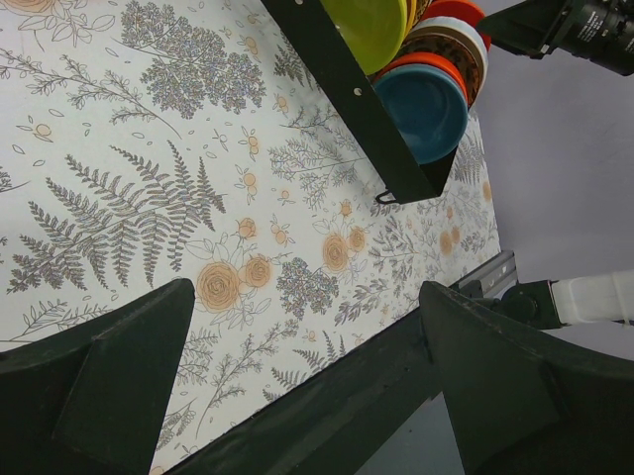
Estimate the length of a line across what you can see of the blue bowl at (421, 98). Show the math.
Actual size ≈ 10.9 cm
Edges: (403, 65), (452, 149)
Size in the image = sqrt((452 - 403)^2 + (149 - 65)^2) = 97 px
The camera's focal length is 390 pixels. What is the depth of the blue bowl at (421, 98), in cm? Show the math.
Depth = focal length * actual size / size in the image = 390 * 10.9 / 97 = 43.8 cm
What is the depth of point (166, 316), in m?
0.124
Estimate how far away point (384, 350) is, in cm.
46.7
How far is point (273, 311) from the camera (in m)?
0.352
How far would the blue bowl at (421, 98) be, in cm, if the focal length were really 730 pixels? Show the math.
Depth = focal length * actual size / size in the image = 730 * 10.9 / 97 = 82.0 cm
